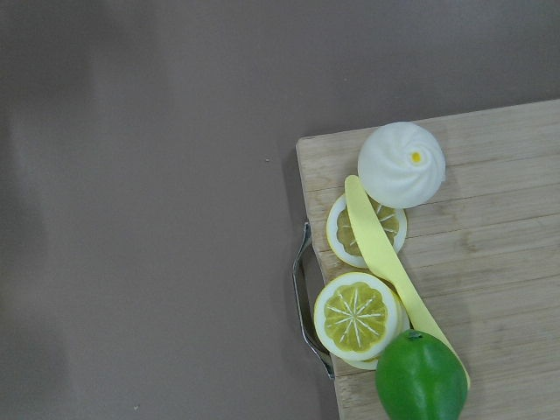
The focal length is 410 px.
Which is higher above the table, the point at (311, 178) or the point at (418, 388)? the point at (418, 388)
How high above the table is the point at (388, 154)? 0.051m
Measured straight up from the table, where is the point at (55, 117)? 0.000m
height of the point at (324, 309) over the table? 0.033m
